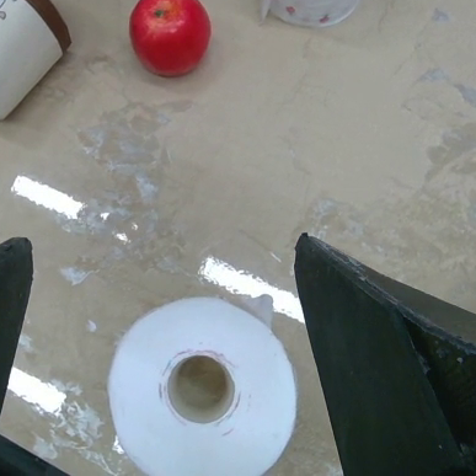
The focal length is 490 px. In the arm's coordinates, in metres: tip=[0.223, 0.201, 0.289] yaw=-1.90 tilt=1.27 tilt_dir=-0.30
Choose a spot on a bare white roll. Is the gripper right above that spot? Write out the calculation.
Bare white roll: at (201, 386)
Going straight down, the gripper lands at: (192, 317)
Offset right in the picture ≈ 0.004 m
Offset up in the picture ≈ -0.039 m
Picture right, in the arm's axes = (cos(yaw), sin(yaw)) = (cos(-1.90), sin(-1.90)) = (-0.323, -0.946)
Picture up, in the arm's axes = (-sin(yaw), cos(yaw)) = (0.946, -0.323)
Move = offset right * picture right + offset up * picture up = 0.004 * (-0.323, -0.946) + (-0.039) * (0.946, -0.323) = (-0.038, 0.009) m
New position = tip + move = (0.223, 0.201) + (-0.038, 0.009) = (0.185, 0.210) m
Distance to move = sqrt((-0.038)^2 + 0.009^2) = 0.039 m
Lined up (within 0.02 m)? 0.039 >= 0.02, so no
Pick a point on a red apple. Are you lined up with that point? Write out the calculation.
Red apple: at (169, 21)
Going straight down, the gripper lands at: (192, 317)
Offset right in the picture ≈ -0.016 m
Offset up in the picture ≈ 0.259 m
Picture right, in the arm's axes = (cos(yaw), sin(yaw)) = (cos(-1.90), sin(-1.90)) = (-0.323, -0.946)
Picture up, in the arm's axes = (-sin(yaw), cos(yaw)) = (0.946, -0.323)
Move = offset right * picture right + offset up * picture up = -0.016 * (-0.323, -0.946) + 0.259 * (0.946, -0.323) = (0.250, -0.069) m
New position = tip + move = (0.223, 0.201) + (0.250, -0.069) = (0.473, 0.132) m
Distance to move = sqrt(0.250^2 + (-0.069)^2) = 0.259 m
Lined up (within 0.02 m)? 0.259 >= 0.02, so no
